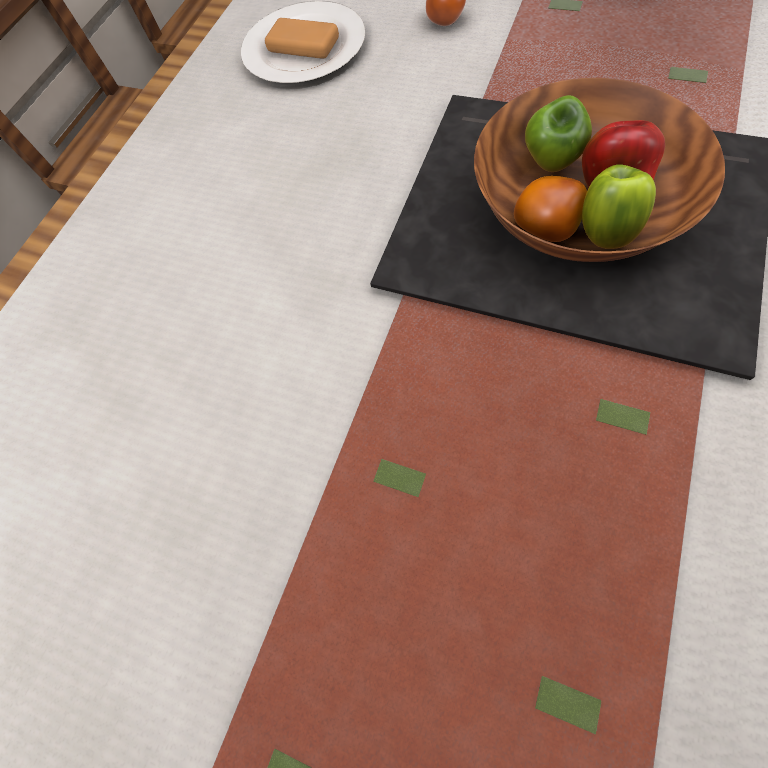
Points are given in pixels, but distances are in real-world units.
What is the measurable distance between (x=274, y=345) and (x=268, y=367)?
42 mm

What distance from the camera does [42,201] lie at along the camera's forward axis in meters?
1.53

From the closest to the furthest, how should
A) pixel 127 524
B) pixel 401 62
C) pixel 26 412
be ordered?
1. pixel 127 524
2. pixel 26 412
3. pixel 401 62

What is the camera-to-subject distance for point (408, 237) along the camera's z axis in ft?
2.77

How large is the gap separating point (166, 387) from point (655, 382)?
781 mm

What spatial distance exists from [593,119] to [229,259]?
2.369 feet

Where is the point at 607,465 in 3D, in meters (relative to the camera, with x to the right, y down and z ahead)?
(0.315, 0.115, 0.663)

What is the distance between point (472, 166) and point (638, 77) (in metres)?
0.41

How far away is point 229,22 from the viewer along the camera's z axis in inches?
47.28

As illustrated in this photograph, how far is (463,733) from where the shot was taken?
56.0cm

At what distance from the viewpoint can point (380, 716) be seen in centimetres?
57.6

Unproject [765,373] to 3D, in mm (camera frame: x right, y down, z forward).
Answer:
(564, -16, 694)

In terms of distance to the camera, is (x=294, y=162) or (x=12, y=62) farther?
(x=12, y=62)

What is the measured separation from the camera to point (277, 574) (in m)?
0.66

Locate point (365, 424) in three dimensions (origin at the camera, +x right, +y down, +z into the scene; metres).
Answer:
(-0.029, 0.063, 0.727)

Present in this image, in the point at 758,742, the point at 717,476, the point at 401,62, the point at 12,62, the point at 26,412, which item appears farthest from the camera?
the point at 12,62

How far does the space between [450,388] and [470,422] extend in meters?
0.06

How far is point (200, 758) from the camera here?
1.914 ft

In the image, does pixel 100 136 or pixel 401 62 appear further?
pixel 100 136

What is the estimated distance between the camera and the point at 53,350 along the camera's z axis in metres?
0.85

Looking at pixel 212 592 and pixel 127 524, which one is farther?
pixel 127 524

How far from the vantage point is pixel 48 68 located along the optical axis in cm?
145.9

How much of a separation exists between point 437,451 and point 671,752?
0.44m
